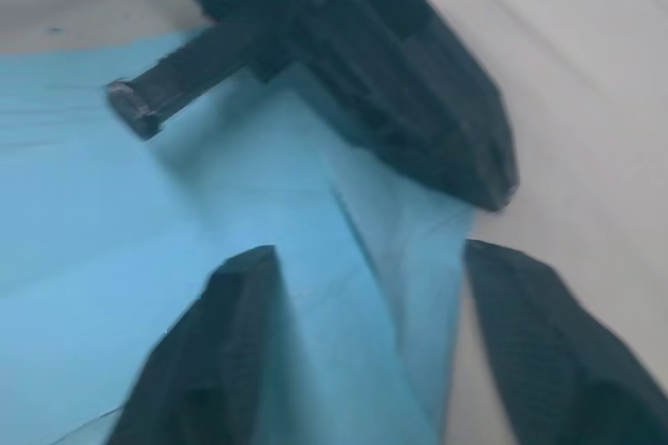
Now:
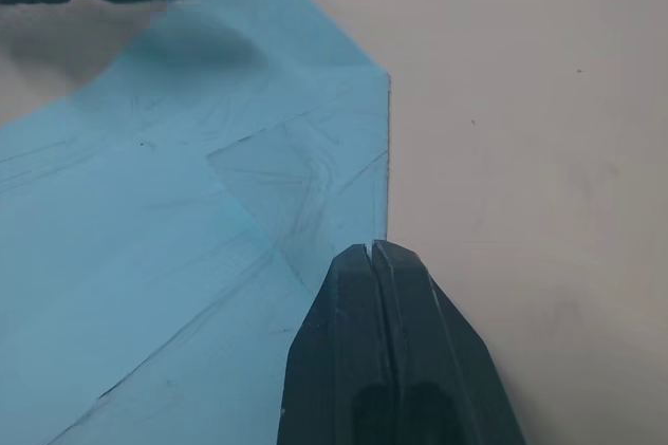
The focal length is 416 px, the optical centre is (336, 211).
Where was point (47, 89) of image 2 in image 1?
[136, 17]
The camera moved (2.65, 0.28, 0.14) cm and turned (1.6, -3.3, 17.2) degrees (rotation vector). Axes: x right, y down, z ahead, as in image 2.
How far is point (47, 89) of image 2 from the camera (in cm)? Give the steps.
Same point in image 1: (136, 17)
Lens distortion: small
With the camera's turn undone = (136, 17) rotated by (-1.6, 3.3, -17.2) degrees = (122, 97)
Parallax in x = 122 − 47 = 75 px
Pixels from centre = 122 − 336 = -214 px
Depth = (focal length × move right − pixels from centre × move ahead) / parallax = (416 × 2.65 − (-214) × 0.14) / 75 = (1102.4 − (-29.96)) / 75 = 1132.36 / 75 = 15.1 cm
